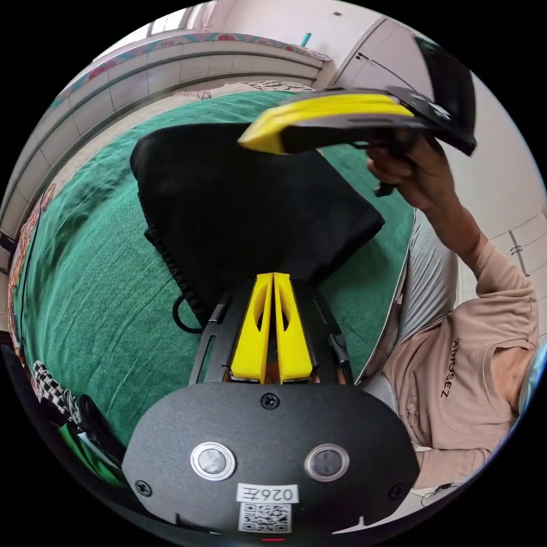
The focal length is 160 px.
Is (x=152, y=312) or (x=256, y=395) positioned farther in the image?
(x=152, y=312)

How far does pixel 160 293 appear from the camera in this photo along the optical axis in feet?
0.712

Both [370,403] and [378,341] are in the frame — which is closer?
[370,403]

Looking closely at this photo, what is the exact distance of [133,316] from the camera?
0.196 metres

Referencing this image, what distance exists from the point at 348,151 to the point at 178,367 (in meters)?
0.779

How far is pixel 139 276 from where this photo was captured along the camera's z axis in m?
0.210

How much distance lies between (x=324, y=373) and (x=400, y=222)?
60.5 cm

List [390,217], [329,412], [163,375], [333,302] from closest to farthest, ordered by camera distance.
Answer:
[329,412] < [163,375] < [333,302] < [390,217]

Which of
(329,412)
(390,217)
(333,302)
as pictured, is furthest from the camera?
(390,217)

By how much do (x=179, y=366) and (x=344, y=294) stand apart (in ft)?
1.048

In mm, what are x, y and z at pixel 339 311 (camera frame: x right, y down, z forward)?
(124, 63, 290)

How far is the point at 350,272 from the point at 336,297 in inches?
2.67

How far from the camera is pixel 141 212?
22.8 cm

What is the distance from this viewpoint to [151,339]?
19.8 cm

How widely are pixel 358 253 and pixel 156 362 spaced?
1.467 feet

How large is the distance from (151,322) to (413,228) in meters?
0.806

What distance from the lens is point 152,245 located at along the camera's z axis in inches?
8.87

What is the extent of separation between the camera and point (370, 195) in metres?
0.408

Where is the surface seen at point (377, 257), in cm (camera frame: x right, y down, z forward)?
(25.8, -5.3, 35.6)

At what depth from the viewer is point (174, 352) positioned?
0.670ft

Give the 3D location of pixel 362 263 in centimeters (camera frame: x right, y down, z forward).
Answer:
(20.0, -3.5, 33.5)

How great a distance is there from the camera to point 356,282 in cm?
31.8

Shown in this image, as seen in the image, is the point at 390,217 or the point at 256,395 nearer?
the point at 256,395
